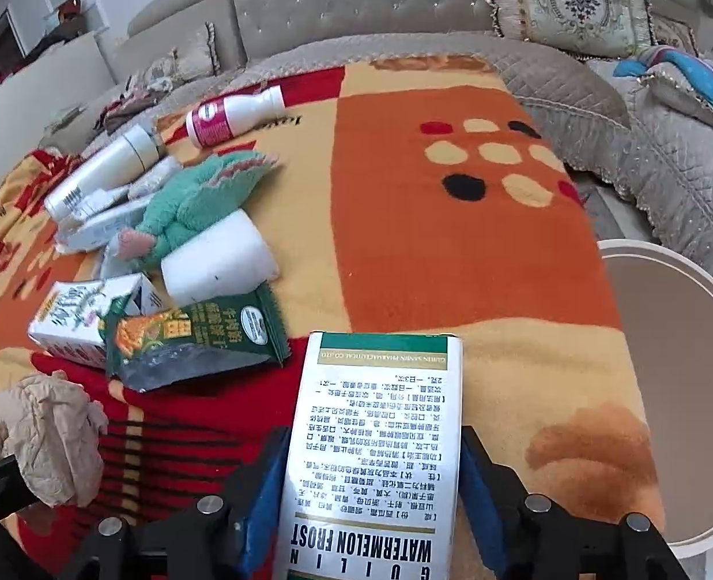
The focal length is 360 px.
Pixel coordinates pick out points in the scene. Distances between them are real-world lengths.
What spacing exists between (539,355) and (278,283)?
5.31 inches

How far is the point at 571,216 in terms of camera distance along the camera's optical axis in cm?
18.8

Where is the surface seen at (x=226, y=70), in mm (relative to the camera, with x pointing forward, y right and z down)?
(1437, -634, -1114)

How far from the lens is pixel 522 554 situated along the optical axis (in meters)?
0.053

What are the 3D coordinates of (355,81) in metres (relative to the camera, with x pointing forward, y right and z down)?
(0.414, -0.003, -0.278)

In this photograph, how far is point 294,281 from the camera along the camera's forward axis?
0.622ft

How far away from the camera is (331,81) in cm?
43.4

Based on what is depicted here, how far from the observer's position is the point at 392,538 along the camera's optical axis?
75mm

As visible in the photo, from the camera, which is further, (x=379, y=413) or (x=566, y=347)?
(x=566, y=347)

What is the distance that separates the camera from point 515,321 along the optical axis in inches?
5.77

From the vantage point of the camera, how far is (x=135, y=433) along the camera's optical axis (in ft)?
0.483

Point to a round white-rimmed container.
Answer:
[681, 397]

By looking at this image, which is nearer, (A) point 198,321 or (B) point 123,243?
(A) point 198,321

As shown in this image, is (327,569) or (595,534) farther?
(327,569)

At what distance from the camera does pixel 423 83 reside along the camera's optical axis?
0.368m

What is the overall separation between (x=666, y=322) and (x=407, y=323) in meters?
0.315

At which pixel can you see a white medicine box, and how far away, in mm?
(375,444), 91 mm

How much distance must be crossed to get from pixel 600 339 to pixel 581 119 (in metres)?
1.025

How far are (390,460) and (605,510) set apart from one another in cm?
8.8

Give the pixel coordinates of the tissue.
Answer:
(46, 438)
